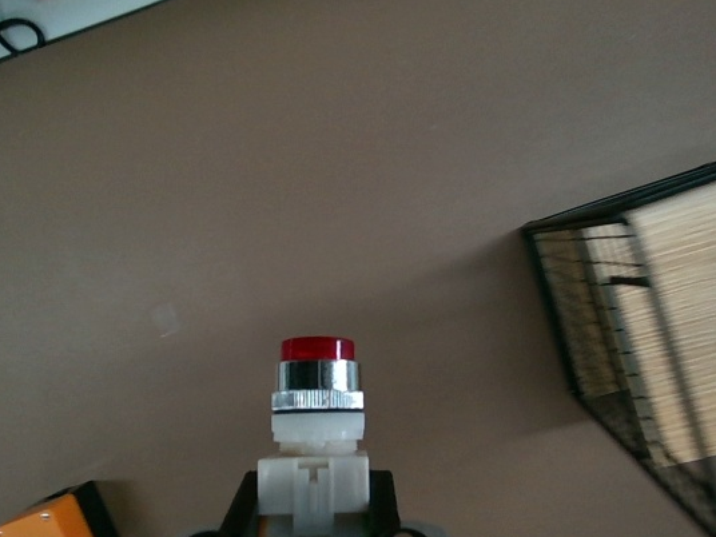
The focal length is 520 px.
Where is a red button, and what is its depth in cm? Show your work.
Location: (298, 349)
Edge pixels: (282, 349), (353, 348)
Size in the image = sqrt((353 - 282)^2 + (349 - 348)^2) = 71 px
True size ≈ 2.2 cm
Depth = focal length * true size / size in the image = 520 * 2.2 / 71 = 16.1 cm
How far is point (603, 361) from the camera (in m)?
0.412
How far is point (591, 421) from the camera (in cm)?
45.5
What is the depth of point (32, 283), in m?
0.523
